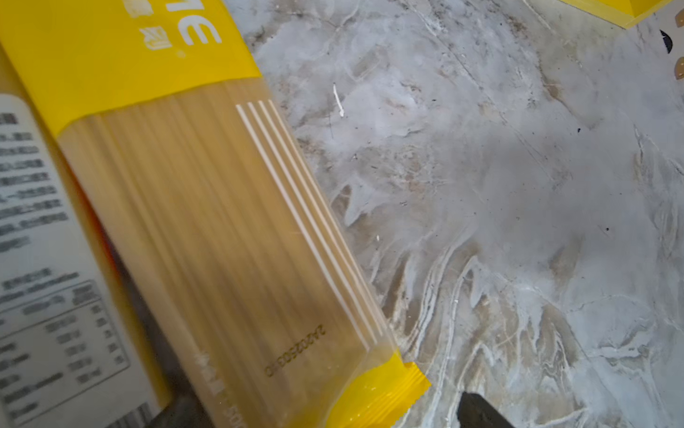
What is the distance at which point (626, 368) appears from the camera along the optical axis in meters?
0.249

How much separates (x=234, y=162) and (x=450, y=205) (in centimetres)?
13.8

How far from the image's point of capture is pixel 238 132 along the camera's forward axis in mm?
128

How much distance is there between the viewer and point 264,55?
0.173 metres

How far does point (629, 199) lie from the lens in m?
0.308

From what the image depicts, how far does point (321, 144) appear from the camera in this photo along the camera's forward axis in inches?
6.91

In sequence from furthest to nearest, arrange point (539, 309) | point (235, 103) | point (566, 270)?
point (566, 270), point (539, 309), point (235, 103)

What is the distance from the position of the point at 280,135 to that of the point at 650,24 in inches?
20.67

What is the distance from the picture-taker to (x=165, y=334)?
0.335 feet

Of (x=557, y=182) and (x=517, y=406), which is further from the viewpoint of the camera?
(x=557, y=182)

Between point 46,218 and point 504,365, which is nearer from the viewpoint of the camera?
point 46,218

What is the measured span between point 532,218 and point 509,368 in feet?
0.336

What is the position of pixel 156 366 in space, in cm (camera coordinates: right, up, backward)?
(-6.6, -5.0, -10.7)

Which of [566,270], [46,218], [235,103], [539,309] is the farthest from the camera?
[566,270]

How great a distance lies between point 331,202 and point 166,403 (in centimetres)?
10.8

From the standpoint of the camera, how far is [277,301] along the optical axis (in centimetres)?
11.9

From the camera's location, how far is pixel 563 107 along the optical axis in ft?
0.961

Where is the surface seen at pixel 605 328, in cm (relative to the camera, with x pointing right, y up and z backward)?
(20.2, -8.3, -24.8)

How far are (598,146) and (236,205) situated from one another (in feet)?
1.095

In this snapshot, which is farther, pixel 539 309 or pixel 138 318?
pixel 539 309

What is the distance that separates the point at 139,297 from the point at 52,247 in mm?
30

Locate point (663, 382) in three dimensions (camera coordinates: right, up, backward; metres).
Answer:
(0.267, -0.132, -0.267)

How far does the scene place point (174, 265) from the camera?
10.7 cm
